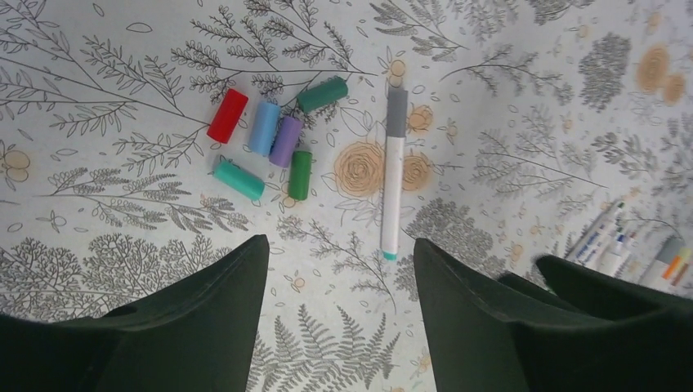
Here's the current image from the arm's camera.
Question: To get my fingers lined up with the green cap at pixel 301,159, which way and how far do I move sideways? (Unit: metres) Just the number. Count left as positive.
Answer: 0.027

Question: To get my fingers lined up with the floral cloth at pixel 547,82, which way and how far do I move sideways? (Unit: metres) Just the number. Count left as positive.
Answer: -0.160

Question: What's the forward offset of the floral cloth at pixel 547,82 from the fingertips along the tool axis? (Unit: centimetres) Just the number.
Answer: 16.8

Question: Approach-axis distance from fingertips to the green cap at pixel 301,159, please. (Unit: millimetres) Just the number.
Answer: 80

